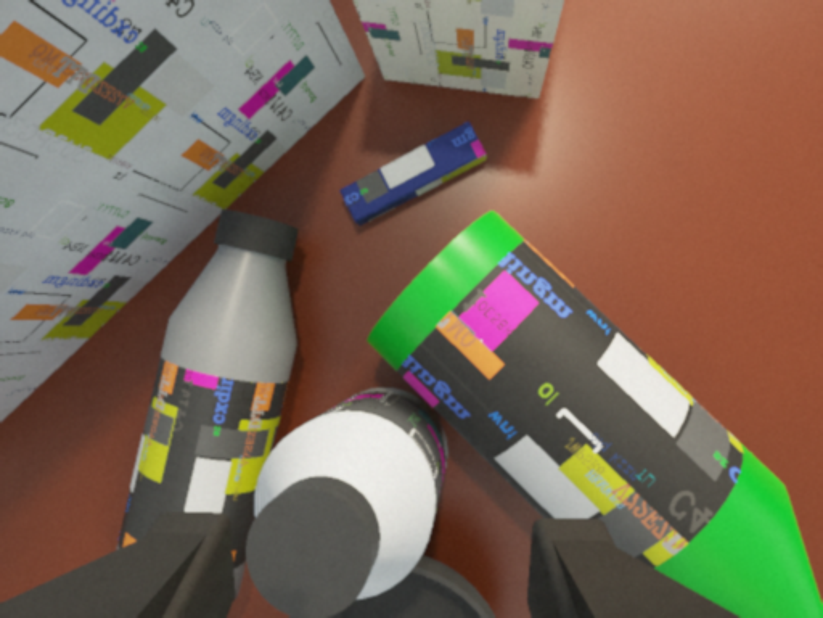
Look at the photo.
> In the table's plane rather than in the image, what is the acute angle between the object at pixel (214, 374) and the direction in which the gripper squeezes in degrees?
78°.
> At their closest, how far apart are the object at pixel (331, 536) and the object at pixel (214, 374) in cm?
1.5 cm.
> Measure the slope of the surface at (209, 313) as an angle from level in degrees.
22°.
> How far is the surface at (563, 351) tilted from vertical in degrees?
68°.
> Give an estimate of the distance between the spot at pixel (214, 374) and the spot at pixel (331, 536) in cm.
9.5 cm.
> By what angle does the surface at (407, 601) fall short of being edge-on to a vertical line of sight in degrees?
90°.
